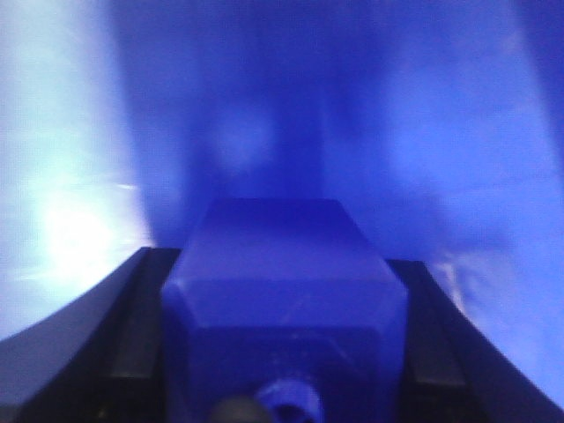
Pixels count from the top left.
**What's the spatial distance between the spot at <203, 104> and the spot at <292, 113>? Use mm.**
around 36 millimeters

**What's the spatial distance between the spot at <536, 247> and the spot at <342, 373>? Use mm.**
around 131 millimeters

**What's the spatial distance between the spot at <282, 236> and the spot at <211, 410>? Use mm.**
around 38 millimeters

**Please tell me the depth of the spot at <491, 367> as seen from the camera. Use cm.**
around 7.5 centimeters

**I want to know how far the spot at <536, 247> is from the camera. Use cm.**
around 16.8 centimeters

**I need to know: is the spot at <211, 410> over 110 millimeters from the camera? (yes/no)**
no

